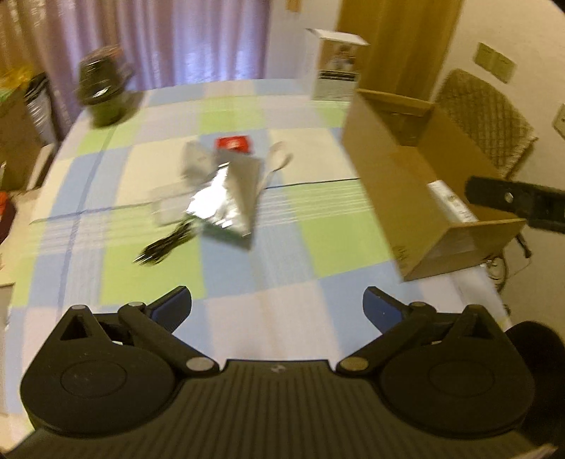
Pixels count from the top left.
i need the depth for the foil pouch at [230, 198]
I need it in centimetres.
34.8

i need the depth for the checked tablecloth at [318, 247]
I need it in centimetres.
37.3

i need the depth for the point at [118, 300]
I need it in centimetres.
28.8

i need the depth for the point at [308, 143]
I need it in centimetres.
52.6

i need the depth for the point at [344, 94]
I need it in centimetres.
65.4

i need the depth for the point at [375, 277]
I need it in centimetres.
35.0

